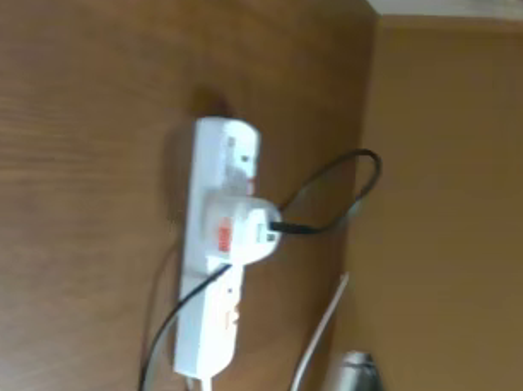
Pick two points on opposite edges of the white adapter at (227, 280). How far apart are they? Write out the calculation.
True size ≈ 20.5 cm
Endpoints: (219, 371), (242, 121)
Apparent size = √((242 − 219)² + (371 − 121)²) = 251 px
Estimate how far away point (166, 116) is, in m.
0.380
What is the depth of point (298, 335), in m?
0.702
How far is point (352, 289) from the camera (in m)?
0.820
